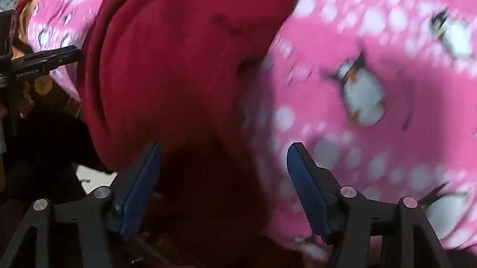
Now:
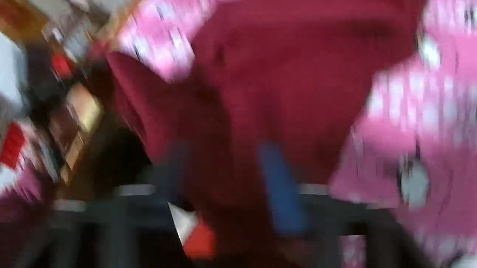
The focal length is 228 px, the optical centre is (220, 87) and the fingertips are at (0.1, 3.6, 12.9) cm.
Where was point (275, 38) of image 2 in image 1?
out of view
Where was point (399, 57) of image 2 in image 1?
out of view
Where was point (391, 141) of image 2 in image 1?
[326, 43]
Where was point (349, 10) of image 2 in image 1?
out of view
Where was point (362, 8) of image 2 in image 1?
out of view
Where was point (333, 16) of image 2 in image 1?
out of view
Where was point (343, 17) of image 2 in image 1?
out of view
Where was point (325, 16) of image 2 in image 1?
out of view
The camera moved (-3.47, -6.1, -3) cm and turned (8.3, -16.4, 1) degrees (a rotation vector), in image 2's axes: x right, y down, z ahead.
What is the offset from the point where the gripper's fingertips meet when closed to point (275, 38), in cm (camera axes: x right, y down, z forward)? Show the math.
Same point in image 1: out of view, so can't triangulate
Estimated depth ~ 30.4 cm
Right of the camera ~ 7.6 cm
Down from the camera ~ -6.8 cm
From the fingertips = (right, down, depth) - fingertips = (7.6, -6.8, 30.4) - (0.1, 3.6, 12.9) = (7.5, -10.4, 17.5) cm
Between the fingers? no
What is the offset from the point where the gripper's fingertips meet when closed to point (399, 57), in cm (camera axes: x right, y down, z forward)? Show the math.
Same point in image 1: out of view, so can't triangulate
Estimated depth ~ 18.4 cm
Right of the camera ~ 18.8 cm
Down from the camera ~ -3.3 cm
From the fingertips = (right, down, depth) - fingertips = (18.8, -3.3, 18.4) - (0.1, 3.6, 12.9) = (18.7, -6.9, 5.5) cm
Between the fingers? no
